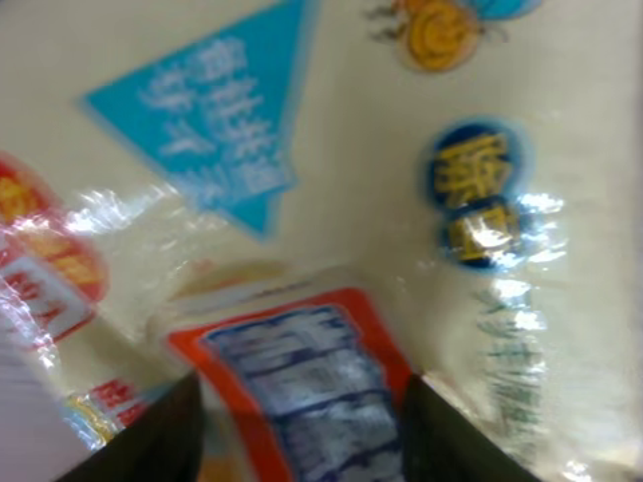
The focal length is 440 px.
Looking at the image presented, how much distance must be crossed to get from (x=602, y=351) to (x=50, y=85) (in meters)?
0.133

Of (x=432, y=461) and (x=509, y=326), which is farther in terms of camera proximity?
(x=509, y=326)

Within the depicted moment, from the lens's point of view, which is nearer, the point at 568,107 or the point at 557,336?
the point at 568,107

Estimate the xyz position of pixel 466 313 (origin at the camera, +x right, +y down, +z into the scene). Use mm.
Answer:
(32, 16, 97)

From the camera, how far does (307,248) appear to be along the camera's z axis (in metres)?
0.096

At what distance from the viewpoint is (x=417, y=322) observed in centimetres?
9.8

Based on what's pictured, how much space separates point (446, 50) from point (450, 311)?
0.175ft

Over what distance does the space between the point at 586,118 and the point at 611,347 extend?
0.180 feet

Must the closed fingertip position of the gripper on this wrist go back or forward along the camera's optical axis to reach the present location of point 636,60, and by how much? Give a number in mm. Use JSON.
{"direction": "back", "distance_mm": 20}

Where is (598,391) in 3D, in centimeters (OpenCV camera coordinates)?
(6.6, 3.6, 10.6)

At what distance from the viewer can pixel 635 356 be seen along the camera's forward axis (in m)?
0.103

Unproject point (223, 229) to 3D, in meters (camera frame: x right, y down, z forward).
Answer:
(-0.022, -0.003, 0.095)

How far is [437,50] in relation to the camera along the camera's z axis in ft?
0.248

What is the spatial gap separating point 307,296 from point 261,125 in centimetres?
3.8

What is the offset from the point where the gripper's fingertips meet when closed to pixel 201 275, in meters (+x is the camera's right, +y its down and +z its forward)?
(-0.023, -0.027, 0.005)

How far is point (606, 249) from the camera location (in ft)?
0.292

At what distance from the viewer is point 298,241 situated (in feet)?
0.314

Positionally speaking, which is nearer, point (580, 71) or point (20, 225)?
point (580, 71)

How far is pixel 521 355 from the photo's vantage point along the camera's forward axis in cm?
10.0

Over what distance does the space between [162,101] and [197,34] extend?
0.048 ft

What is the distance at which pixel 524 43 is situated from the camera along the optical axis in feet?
0.242

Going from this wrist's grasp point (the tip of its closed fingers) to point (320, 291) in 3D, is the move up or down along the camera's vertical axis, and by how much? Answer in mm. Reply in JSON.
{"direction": "up", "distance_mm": 23}

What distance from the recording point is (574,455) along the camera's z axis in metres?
0.115

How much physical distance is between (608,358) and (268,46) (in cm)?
10.1

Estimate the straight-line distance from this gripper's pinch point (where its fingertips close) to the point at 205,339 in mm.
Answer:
25
